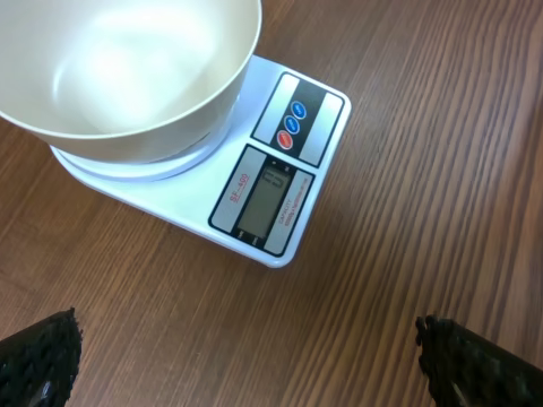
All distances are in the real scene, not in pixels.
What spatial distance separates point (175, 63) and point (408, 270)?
0.228 m

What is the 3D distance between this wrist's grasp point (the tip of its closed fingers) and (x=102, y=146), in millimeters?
131

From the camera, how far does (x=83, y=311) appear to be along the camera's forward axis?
241mm

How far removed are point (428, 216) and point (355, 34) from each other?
0.182 m

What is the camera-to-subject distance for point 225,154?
0.862 ft

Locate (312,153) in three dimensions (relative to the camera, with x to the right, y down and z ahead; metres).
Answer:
(0.031, -0.037, 0.276)

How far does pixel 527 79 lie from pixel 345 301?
268mm

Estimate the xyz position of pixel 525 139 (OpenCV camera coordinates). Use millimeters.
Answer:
(214, -54, 315)

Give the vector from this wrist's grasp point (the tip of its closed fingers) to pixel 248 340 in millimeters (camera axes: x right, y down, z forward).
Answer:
(-11, 57, 148)

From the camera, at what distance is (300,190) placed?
0.265 meters

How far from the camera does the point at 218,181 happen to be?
0.839ft

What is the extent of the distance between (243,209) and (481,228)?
0.597ft

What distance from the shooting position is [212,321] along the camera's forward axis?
0.803 feet

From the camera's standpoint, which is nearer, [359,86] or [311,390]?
[311,390]

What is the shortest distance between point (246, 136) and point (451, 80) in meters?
0.199

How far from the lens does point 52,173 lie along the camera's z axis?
0.898 feet

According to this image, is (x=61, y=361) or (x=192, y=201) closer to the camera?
(x=61, y=361)

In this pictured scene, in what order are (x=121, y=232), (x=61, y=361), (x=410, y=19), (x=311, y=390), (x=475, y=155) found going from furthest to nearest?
1. (x=410, y=19)
2. (x=475, y=155)
3. (x=121, y=232)
4. (x=311, y=390)
5. (x=61, y=361)

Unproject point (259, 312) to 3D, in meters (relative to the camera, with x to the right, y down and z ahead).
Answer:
(-0.008, 0.074, 0.249)

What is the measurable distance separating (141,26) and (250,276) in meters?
0.205

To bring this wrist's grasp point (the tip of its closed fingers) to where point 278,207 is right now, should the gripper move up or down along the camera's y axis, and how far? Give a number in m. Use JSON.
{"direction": "up", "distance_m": 0.031}

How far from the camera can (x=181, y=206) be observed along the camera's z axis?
24.8cm

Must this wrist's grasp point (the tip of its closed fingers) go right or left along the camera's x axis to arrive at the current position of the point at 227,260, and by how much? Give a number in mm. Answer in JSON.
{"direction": "left", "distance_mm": 27}

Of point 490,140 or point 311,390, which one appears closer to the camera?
point 311,390

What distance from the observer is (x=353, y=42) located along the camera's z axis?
33.9 centimetres

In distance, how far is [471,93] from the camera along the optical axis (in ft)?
1.077

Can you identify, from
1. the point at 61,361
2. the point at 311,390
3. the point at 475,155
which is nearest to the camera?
the point at 61,361
